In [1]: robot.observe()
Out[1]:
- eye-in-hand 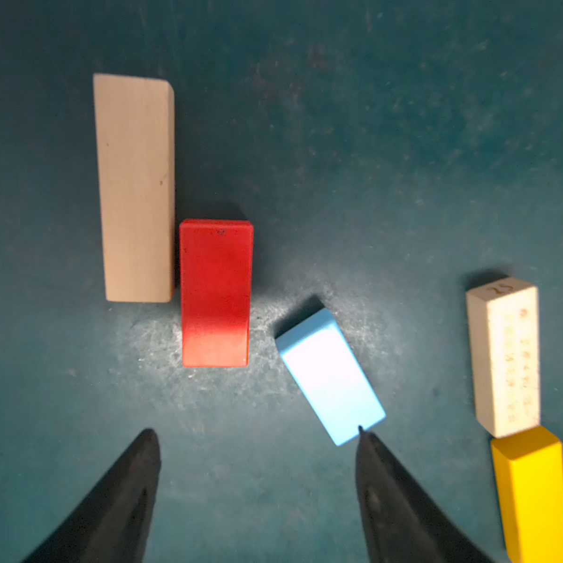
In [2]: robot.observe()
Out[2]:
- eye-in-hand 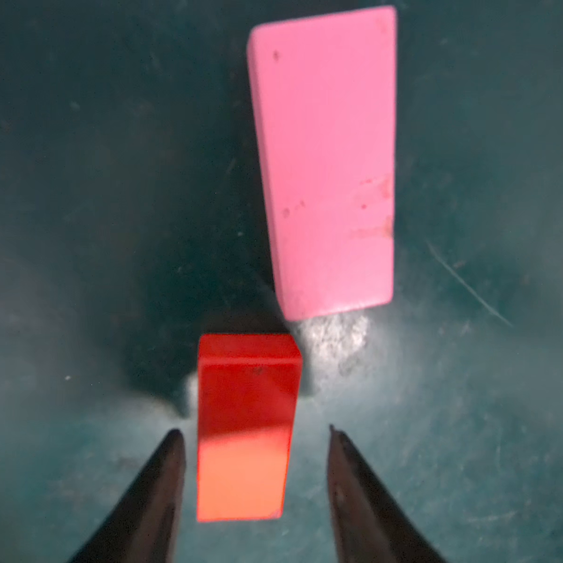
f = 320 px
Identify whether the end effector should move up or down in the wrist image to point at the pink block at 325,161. up
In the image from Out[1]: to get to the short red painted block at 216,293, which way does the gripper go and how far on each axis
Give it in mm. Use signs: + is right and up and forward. (-15, +29, +41)
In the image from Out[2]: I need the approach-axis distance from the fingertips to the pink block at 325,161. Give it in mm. 5
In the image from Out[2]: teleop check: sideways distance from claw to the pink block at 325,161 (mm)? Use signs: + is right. +14
